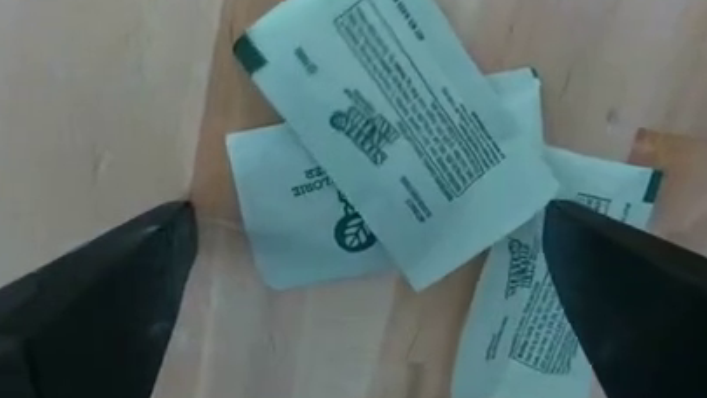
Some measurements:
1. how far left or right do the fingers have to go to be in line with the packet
right by 0.004 metres
